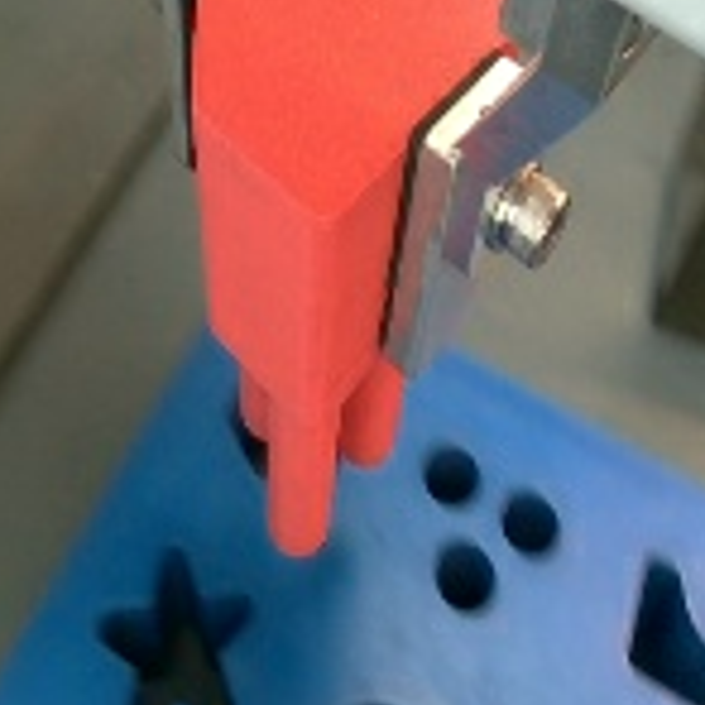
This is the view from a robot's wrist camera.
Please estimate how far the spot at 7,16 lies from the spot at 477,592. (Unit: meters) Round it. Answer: 0.26 m
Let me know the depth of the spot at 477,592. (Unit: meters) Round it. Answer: 0.24 m
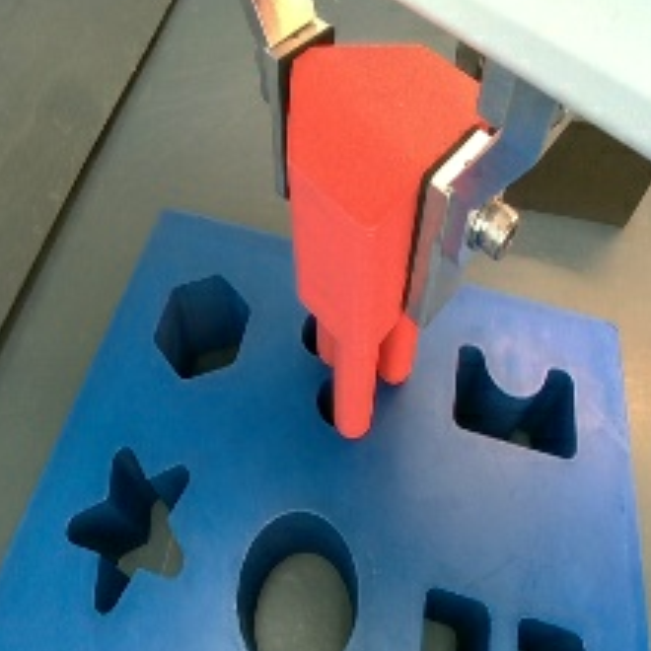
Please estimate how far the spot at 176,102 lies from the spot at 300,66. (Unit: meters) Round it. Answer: 0.25 m
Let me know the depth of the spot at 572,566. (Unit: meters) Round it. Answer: 0.17 m
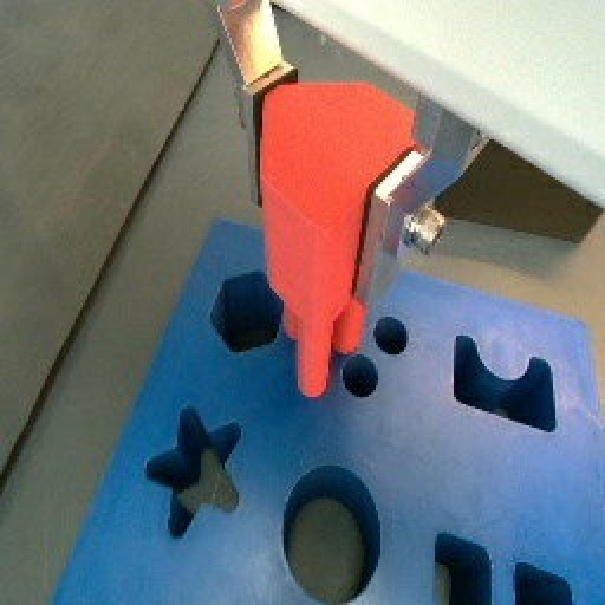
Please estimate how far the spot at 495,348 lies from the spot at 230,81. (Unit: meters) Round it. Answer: 0.33 m
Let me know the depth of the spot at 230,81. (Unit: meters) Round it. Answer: 0.40 m
